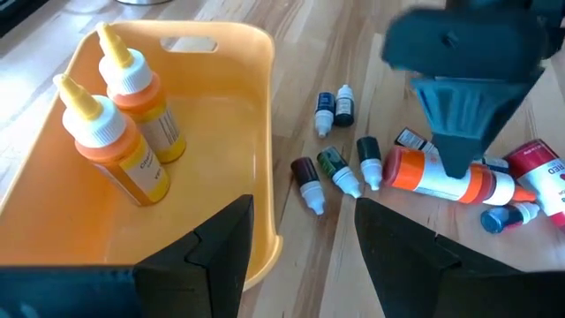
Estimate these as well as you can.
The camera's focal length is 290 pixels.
<question>If the camera had to dodge the orange tray at 73,223, which way should it dodge, left or right?</question>
<answer>right</answer>
<question>Does hugging the right side of the frame give more or less clearance from the orange bottle at 110,142 than hugging the left side?</question>
<answer>more</answer>
<question>Hooking the orange bottle at 110,142 and towing it rightward across the picture would take it which way, away from the centre or toward the centre?</question>
<answer>toward the centre</answer>
